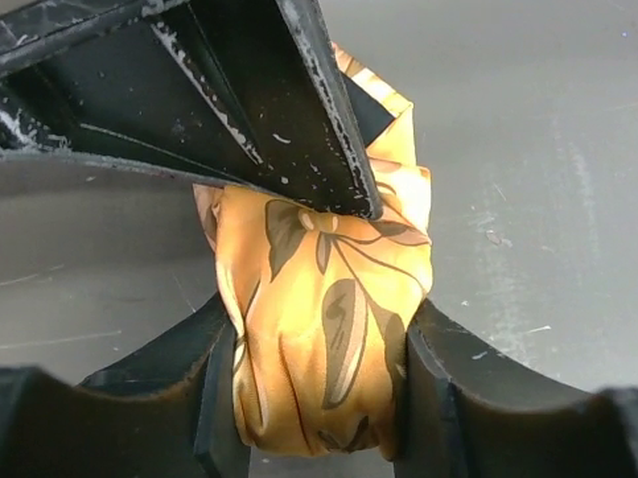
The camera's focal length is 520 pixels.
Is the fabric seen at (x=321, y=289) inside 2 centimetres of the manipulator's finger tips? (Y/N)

N

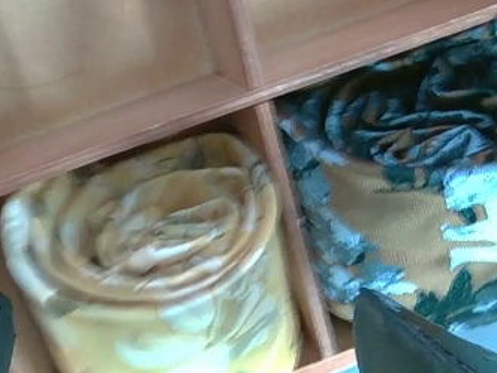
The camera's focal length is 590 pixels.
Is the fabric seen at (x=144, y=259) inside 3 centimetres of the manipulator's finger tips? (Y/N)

Y

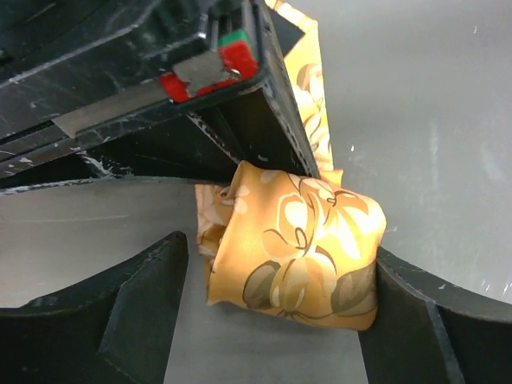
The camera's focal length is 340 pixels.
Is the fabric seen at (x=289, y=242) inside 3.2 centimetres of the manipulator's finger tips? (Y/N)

N

